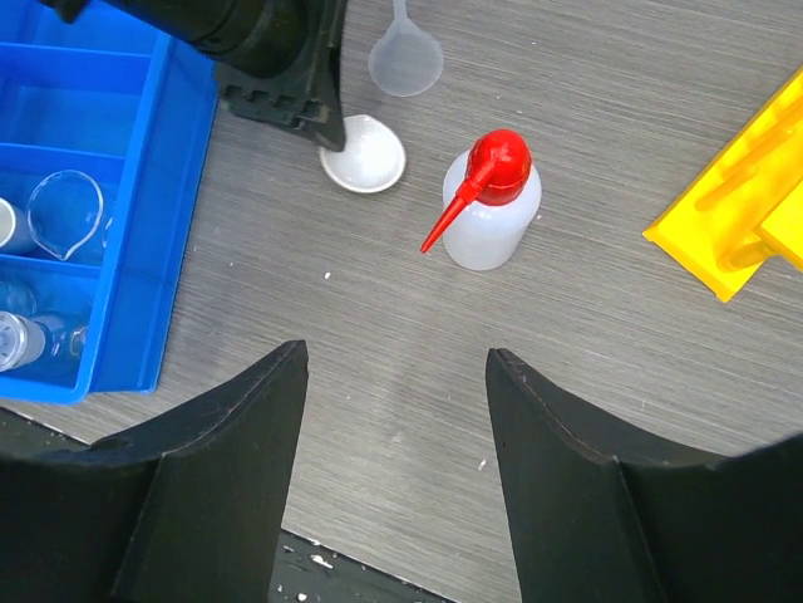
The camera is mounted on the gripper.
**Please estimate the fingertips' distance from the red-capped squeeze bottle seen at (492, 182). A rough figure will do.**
roughly 14 cm

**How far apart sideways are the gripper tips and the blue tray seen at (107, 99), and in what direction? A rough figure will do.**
Roughly 26 cm to the left for the blue tray seen at (107, 99).

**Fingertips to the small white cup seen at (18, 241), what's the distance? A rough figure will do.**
The gap is 38 cm.

